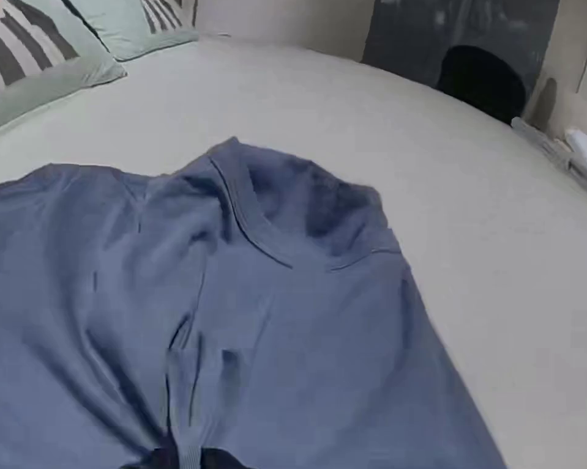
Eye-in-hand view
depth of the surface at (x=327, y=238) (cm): 20.8
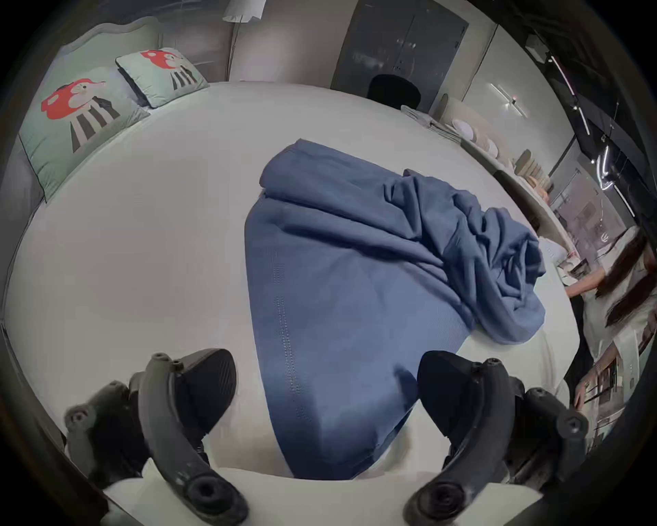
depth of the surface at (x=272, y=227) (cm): 15.3
